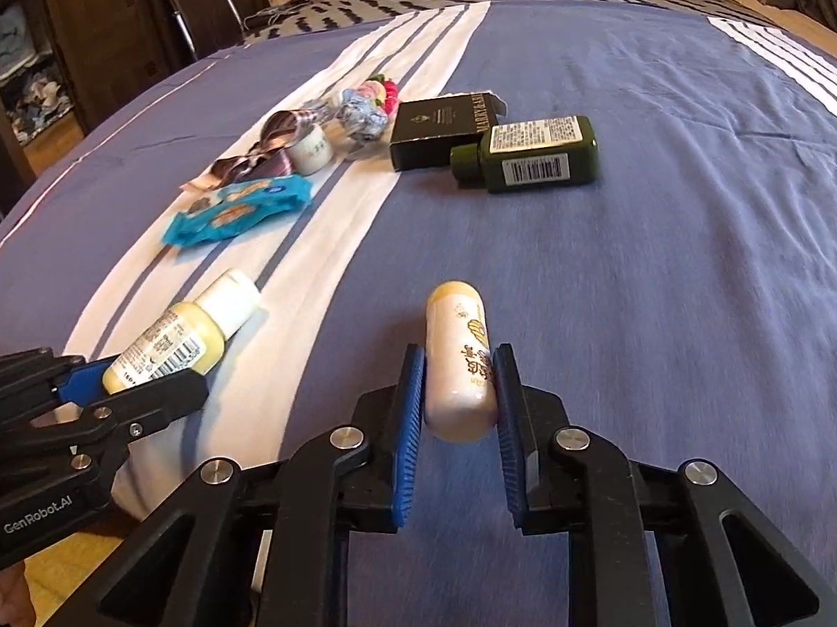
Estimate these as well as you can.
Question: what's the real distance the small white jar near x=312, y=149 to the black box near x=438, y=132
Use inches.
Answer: 3.6 inches.

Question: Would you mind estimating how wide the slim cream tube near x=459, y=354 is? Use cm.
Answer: 1.8 centimetres.

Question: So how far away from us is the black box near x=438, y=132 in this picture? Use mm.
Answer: 266 millimetres.

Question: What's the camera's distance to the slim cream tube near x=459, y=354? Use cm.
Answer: 11.4 centimetres.

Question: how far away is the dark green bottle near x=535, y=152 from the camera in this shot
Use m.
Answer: 0.217 metres.

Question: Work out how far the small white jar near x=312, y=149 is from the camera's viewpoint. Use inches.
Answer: 11.1 inches.

